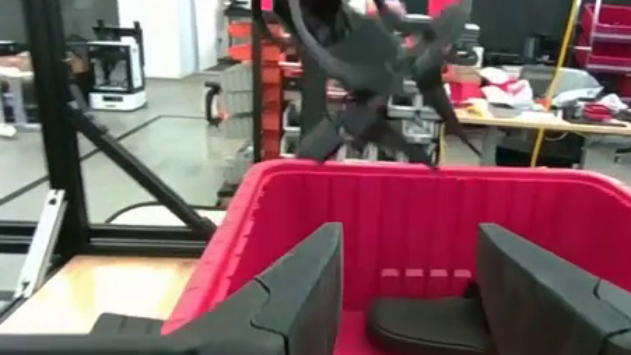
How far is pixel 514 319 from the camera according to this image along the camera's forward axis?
0.080m

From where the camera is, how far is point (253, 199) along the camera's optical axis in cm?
45.0

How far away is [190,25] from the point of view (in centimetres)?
547.3

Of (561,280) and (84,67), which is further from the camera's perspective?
(84,67)

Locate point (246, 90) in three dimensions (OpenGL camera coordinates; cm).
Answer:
(-39.2, 51.1, -268.0)

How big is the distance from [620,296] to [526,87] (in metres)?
2.593

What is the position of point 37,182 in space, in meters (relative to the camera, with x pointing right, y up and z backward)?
(-1.817, -0.028, -3.169)

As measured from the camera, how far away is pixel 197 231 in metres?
0.717

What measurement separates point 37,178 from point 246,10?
1.910m

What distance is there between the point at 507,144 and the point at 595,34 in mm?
2194

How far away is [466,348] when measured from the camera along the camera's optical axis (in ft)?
1.585

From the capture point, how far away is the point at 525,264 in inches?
3.00

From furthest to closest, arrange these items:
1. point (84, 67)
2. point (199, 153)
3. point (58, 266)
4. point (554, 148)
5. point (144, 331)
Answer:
point (84, 67)
point (199, 153)
point (554, 148)
point (58, 266)
point (144, 331)

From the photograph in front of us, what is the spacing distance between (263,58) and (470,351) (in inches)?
87.40

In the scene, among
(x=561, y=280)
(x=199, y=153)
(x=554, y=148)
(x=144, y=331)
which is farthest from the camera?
(x=199, y=153)

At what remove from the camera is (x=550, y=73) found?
8.950ft

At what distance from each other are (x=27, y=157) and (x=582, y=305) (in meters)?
4.191

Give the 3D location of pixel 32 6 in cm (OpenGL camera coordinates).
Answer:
(-35.8, 21.9, -60.8)

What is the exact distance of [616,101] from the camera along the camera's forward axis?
2284 millimetres

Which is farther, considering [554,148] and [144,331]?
[554,148]

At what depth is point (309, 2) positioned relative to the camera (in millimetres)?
361

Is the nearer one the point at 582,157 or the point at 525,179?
the point at 525,179

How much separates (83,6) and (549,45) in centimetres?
485.0
